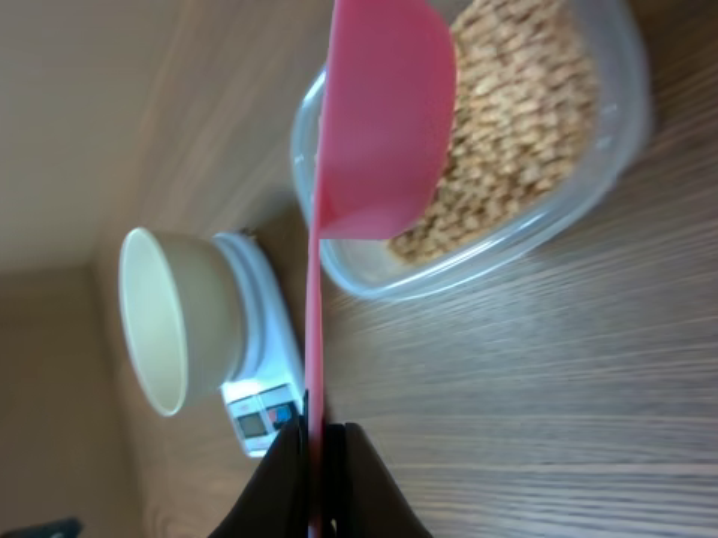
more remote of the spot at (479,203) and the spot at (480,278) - the spot at (480,278)
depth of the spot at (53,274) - 106.5 cm
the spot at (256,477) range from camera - 6.9 cm
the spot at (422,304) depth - 30.5 cm
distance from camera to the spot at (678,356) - 20.3 cm
